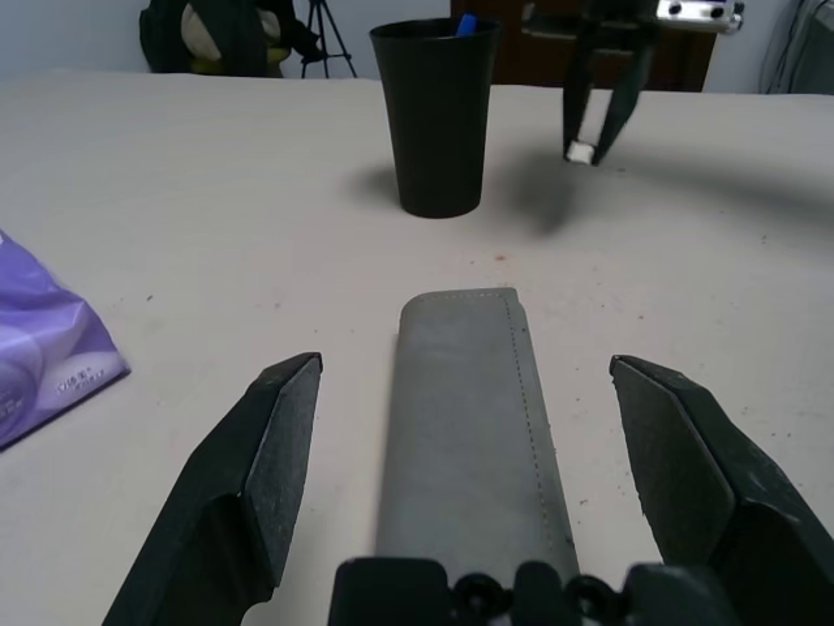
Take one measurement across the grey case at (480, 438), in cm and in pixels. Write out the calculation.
Physical size ≈ 5.5 cm
Opposite edges: (387, 445), (549, 433)
Apparent size = √((549 - 387)² + (445 - 433)²) = 162 px
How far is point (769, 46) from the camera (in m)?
1.64
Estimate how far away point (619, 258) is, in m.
0.30
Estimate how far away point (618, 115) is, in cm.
27.9
